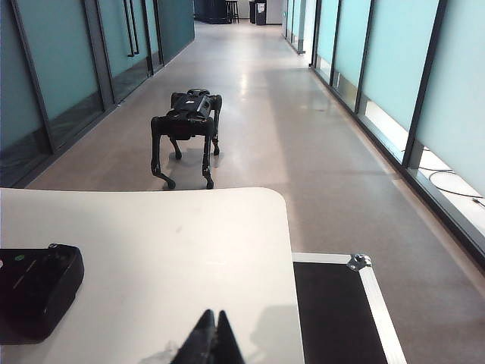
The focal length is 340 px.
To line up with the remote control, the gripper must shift left.
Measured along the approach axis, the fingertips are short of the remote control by 18.0cm.
